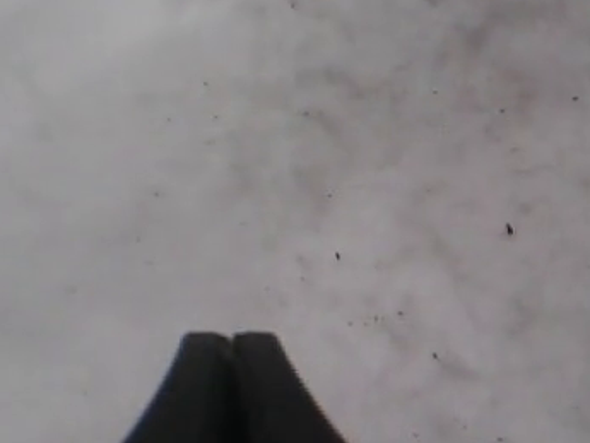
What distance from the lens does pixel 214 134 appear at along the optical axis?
0.261 metres

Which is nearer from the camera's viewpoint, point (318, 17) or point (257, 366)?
point (257, 366)

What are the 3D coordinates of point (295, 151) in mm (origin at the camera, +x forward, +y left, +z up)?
(255, 0, 21)

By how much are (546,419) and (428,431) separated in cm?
2.9

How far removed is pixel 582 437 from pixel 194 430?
0.156 meters

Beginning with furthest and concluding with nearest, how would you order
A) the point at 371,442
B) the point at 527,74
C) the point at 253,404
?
the point at 527,74 → the point at 371,442 → the point at 253,404

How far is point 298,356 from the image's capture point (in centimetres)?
23.5

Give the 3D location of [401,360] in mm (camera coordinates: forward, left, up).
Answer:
(231, -28, -37)

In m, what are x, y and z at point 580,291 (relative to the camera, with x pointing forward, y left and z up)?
(0.230, -0.075, -0.018)

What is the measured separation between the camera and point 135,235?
0.833 feet

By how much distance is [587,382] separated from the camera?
0.223m

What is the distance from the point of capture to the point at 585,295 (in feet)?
0.754

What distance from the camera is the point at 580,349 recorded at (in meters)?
0.225

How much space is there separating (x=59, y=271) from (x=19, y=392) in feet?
0.121

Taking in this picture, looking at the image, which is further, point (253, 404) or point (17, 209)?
point (17, 209)

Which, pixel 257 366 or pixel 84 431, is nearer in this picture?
pixel 257 366

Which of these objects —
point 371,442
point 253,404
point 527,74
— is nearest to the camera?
point 253,404

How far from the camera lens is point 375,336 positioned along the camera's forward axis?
0.234 m

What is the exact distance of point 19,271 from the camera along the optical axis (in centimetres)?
25.6

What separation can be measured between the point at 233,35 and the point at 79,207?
76 mm

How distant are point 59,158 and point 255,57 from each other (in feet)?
0.236

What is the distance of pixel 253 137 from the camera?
259mm
